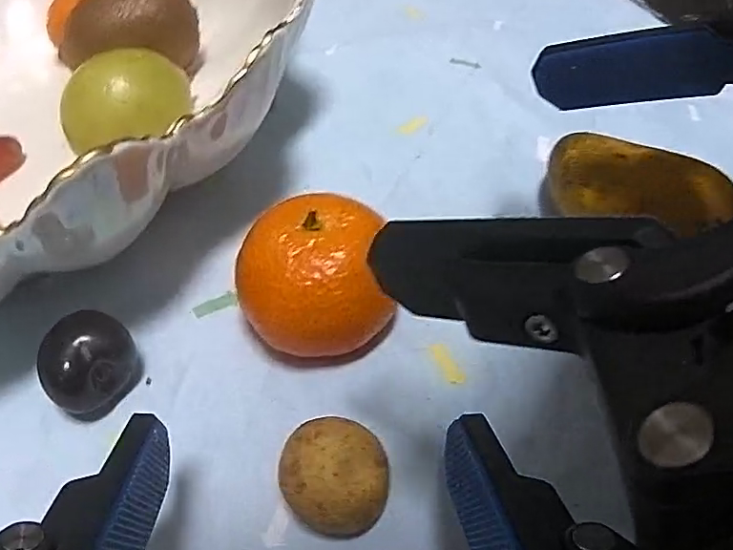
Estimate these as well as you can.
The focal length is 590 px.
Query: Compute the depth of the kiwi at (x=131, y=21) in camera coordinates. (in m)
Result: 0.218 m from the camera.
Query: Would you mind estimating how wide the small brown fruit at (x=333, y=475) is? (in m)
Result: It's about 0.025 m across.
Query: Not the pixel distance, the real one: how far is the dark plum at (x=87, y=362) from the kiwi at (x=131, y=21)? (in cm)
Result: It comes to 14.6 cm.
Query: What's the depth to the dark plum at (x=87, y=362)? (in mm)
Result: Maybe 148 mm.
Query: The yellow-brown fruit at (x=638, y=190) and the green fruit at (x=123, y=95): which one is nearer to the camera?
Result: Closer: the yellow-brown fruit
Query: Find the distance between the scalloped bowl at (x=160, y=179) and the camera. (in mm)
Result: About 152 mm from the camera.
